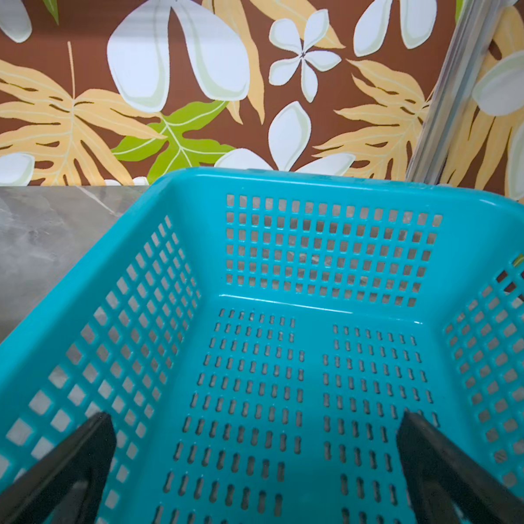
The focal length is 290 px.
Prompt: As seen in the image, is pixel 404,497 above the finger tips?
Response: no

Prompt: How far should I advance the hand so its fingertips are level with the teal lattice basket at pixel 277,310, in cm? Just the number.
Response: 15.3

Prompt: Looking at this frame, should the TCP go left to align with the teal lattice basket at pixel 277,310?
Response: no

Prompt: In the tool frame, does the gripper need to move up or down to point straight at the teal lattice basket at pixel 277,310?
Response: down

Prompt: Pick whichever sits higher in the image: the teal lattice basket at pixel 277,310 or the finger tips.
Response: the teal lattice basket at pixel 277,310

